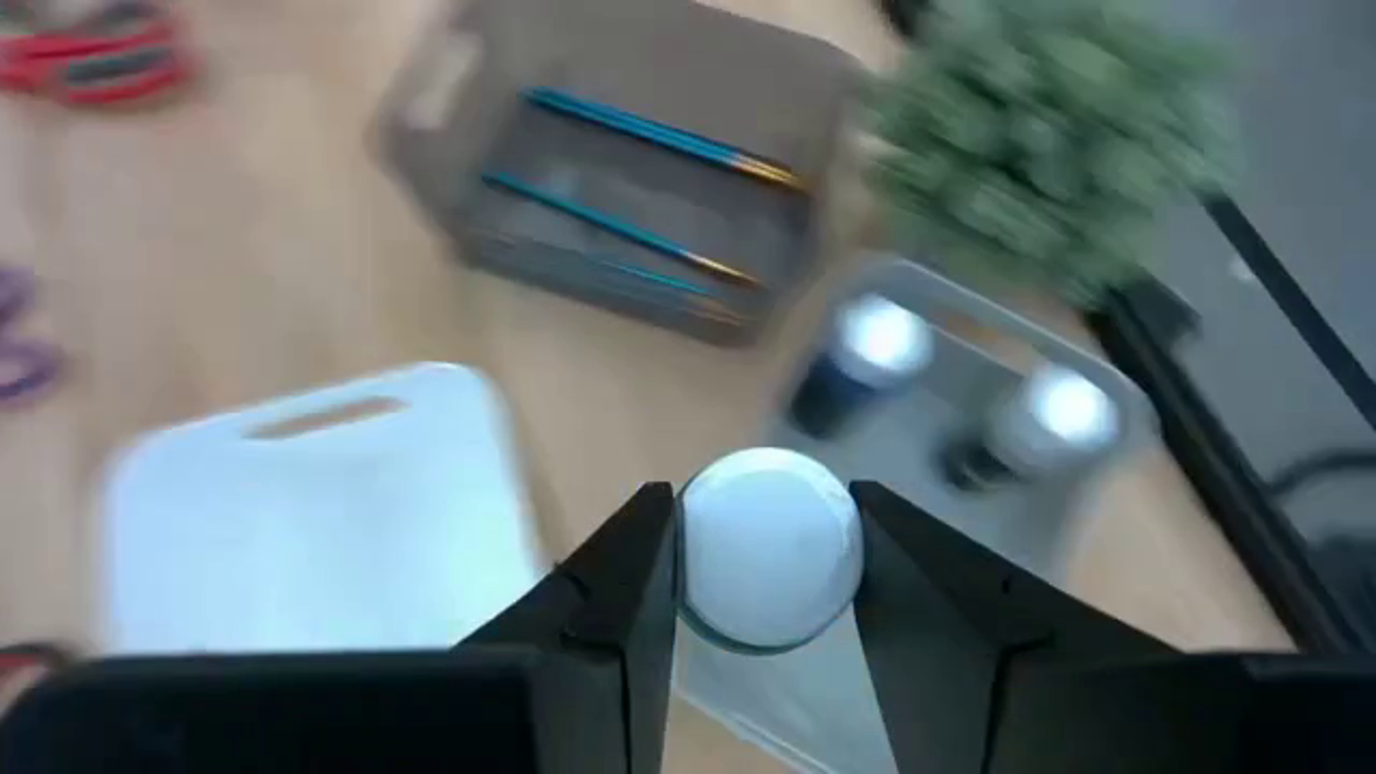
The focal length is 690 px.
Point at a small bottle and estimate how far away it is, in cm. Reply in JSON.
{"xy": [876, 353], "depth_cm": 25.3}
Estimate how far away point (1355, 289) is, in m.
1.320
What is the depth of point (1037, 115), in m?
0.262
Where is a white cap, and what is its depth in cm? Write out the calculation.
Position in the image: (770, 517)
Opposite edges: (768, 447), (777, 647)
Span in the image = sqrt((777 - 768)**2 + (647 - 447)**2) = 200 px
Real span ~ 2.6 cm
Distance = focal length * real span / span in the image = 690 * 2.6 / 200 = 9.0 cm
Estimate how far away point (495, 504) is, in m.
0.276
